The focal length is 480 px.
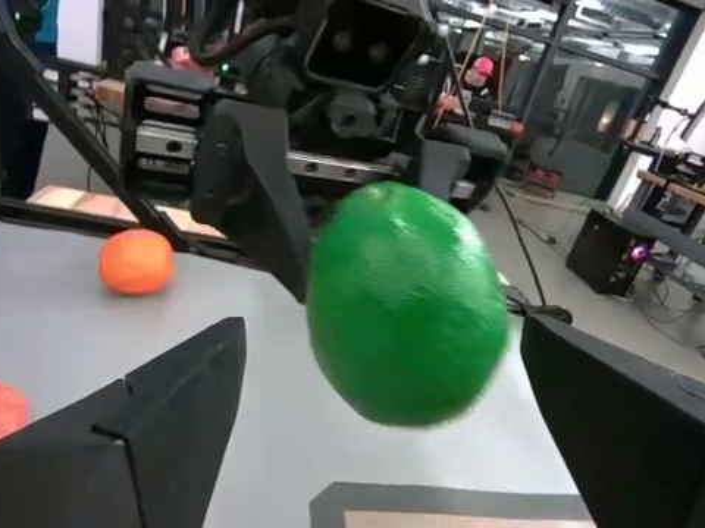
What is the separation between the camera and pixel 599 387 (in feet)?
0.26

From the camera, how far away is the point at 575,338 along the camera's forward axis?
0.300 feet

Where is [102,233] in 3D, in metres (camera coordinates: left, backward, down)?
(0.318, -0.604, -0.038)

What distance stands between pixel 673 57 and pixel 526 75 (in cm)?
145.0

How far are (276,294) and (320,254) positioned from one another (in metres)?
0.48

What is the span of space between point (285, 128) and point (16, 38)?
46.4cm

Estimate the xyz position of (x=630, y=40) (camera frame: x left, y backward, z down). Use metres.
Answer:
(-2.663, -4.519, -2.142)

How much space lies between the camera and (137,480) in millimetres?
62

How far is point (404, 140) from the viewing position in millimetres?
233

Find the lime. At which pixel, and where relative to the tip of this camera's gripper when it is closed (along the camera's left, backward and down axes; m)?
[407,299], offset (-0.003, -0.004, -0.009)

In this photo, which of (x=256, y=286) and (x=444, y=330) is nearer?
(x=444, y=330)

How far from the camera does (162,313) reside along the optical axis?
0.50 metres

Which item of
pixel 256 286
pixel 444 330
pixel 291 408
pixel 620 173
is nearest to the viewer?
pixel 444 330

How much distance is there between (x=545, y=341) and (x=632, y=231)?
3563 millimetres

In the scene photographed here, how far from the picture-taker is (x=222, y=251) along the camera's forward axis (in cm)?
62.6

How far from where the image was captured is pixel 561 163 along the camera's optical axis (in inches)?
194.97

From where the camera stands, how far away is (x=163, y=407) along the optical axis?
68 millimetres

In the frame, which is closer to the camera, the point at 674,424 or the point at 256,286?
the point at 674,424
